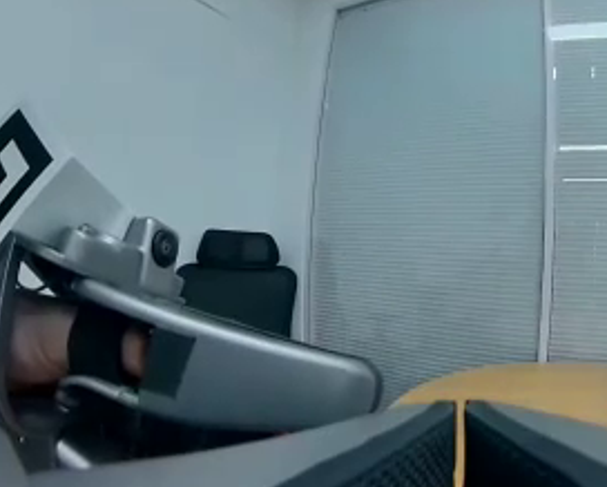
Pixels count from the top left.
which is deeper the point at [146, 202] or the point at [458, 269] Answer: the point at [146, 202]
Between the point at [585, 188] and the point at [268, 161], which is nearer the lens? Answer: the point at [585, 188]
How far away does the point at [230, 159] sit from the point where this was shot in m? Answer: 1.73 m
Let me know whether the point at [581, 298] is farther from the camera than 0.6 m. (Y/N) Answer: Y
